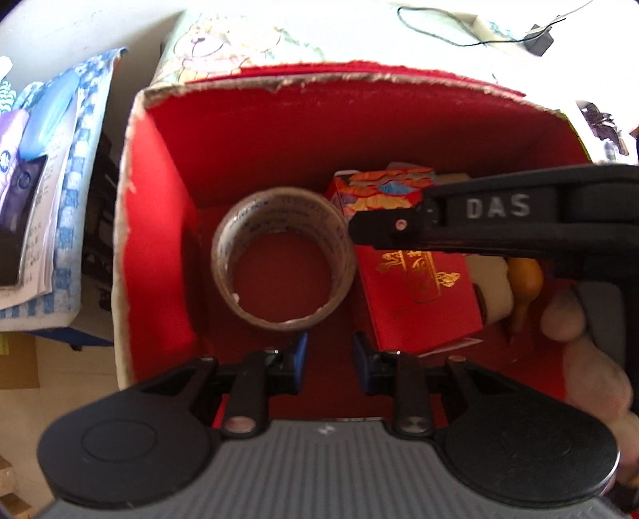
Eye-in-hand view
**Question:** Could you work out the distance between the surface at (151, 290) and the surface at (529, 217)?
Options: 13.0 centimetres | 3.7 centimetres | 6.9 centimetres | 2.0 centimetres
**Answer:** 13.0 centimetres

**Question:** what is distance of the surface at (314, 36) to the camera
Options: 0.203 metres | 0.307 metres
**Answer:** 0.307 metres

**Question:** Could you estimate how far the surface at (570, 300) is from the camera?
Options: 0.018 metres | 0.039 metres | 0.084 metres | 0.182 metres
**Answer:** 0.084 metres

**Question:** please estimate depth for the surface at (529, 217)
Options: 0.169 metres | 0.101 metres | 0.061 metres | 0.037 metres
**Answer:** 0.061 metres

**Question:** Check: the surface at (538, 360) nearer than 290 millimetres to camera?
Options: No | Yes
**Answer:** Yes

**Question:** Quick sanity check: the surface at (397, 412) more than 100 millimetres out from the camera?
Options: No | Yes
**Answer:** No

